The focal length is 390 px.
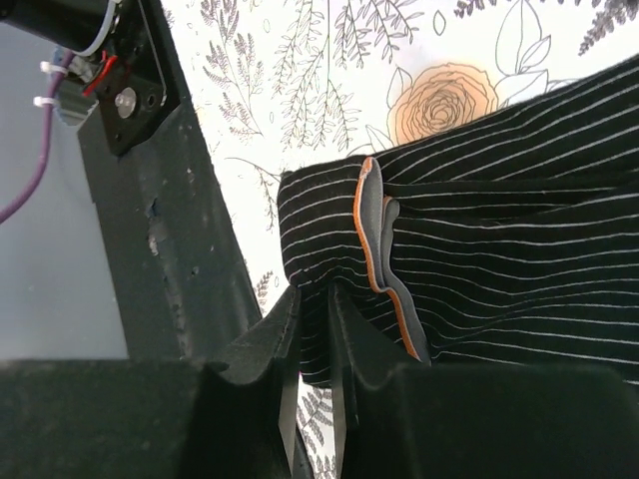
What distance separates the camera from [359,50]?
0.539ft

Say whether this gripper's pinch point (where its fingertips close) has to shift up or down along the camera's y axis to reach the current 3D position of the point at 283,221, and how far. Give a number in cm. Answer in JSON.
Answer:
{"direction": "up", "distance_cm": 2.8}

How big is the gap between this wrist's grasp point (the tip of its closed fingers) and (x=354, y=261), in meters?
0.026

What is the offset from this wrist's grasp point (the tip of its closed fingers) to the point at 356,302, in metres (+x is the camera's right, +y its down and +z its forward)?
(0.014, 0.001, -0.016)

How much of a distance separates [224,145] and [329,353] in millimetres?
128

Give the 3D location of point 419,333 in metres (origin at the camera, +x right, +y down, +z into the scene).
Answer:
(0.033, 0.030, 0.131)

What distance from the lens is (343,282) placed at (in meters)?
0.135

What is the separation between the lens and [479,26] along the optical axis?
0.451 ft

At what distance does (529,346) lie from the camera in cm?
11.8

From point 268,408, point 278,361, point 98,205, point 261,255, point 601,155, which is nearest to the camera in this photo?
point 268,408

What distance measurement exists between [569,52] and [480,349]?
98 millimetres

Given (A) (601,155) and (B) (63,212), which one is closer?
(A) (601,155)

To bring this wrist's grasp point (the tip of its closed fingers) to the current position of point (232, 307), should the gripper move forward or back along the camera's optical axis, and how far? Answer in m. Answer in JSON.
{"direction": "forward", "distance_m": 0.056}

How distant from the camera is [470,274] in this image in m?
0.123

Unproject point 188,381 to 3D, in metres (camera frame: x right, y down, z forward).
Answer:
(-0.012, 0.012, 0.034)

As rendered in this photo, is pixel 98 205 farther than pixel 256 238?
Yes

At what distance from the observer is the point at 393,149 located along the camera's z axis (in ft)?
0.463

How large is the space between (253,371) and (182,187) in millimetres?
185

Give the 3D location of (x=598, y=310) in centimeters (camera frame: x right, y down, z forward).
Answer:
(7.8, 1.9, 10.9)

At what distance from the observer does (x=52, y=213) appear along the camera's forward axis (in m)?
0.331

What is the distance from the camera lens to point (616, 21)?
11.6 centimetres

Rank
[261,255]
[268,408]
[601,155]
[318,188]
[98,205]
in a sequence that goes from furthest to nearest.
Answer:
[98,205], [261,255], [318,188], [601,155], [268,408]

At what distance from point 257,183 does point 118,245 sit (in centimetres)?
13.3

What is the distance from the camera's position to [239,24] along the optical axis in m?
0.205

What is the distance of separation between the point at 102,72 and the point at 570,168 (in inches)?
11.38

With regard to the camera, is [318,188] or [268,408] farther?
[318,188]
